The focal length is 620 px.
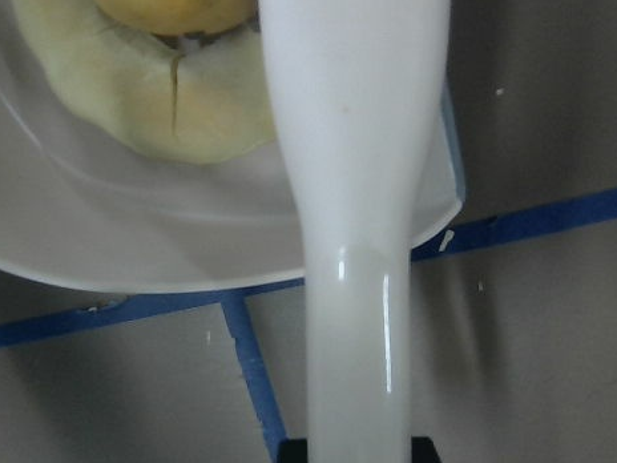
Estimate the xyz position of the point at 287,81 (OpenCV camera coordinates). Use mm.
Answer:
(-4, -30, 124)

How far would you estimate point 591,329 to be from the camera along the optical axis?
0.209 meters

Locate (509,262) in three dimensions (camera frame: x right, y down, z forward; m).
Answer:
(0.068, 0.011, 0.209)

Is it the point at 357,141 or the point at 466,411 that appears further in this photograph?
the point at 466,411

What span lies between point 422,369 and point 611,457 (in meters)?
0.074

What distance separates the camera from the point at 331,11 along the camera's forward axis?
11.8cm

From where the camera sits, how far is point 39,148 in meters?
0.216

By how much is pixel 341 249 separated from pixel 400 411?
0.122ft

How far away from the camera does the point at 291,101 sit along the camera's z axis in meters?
0.124

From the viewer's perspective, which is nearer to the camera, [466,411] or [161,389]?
[466,411]

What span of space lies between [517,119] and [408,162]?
0.292 ft

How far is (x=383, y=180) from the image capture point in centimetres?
12.2

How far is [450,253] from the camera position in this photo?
8.32 inches

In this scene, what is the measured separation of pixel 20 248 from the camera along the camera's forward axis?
0.585ft

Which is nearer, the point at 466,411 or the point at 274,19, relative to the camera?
the point at 274,19

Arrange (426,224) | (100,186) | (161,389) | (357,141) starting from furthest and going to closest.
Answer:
(161,389)
(100,186)
(426,224)
(357,141)

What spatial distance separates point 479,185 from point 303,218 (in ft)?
0.302

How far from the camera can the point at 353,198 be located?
123 millimetres

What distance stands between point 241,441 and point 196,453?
0.021 meters

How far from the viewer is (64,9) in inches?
8.08

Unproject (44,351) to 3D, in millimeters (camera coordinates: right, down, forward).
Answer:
(-109, 50, 254)

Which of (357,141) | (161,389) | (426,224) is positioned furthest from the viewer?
(161,389)

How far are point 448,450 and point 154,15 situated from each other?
18.1 centimetres
